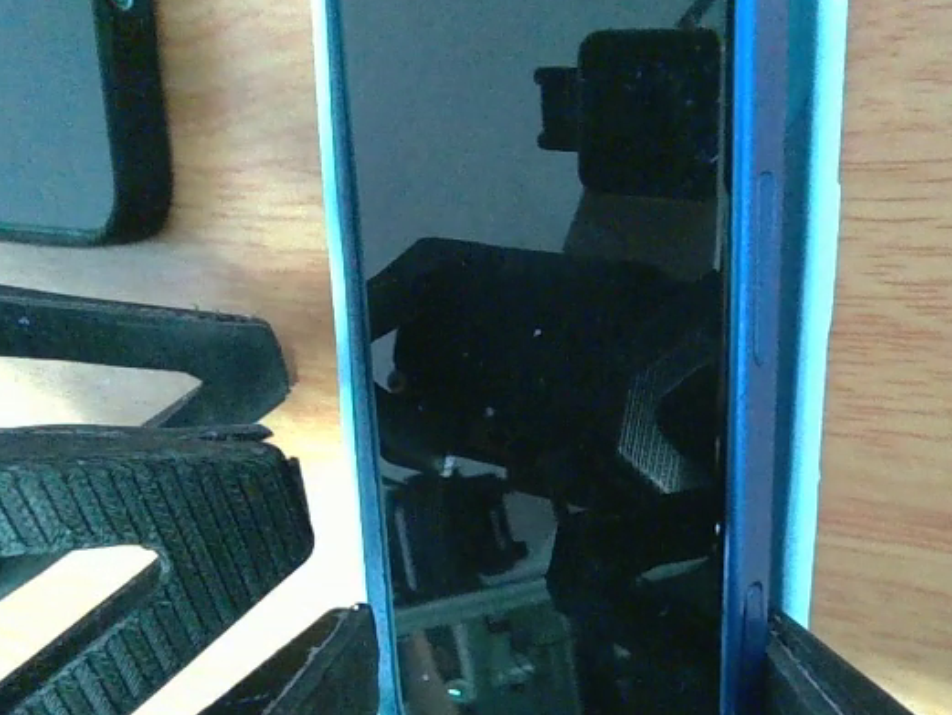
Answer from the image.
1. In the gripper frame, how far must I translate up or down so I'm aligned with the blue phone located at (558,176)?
0.057 m up.
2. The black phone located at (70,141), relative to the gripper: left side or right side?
Left.
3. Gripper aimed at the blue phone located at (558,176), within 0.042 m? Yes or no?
No.
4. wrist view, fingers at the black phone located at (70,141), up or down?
Up.
